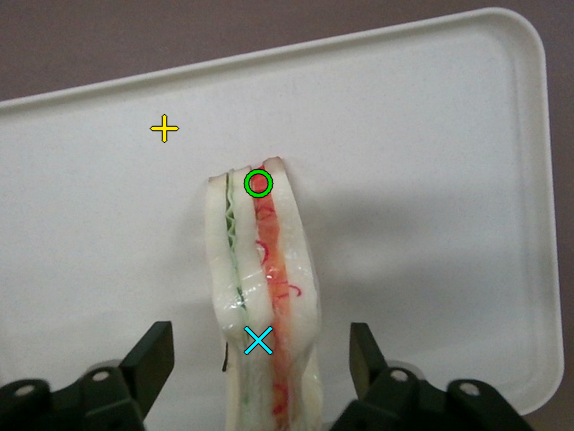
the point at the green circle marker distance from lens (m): 0.194
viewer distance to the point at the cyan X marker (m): 0.147
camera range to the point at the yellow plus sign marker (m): 0.207
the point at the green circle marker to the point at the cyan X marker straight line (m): 0.086
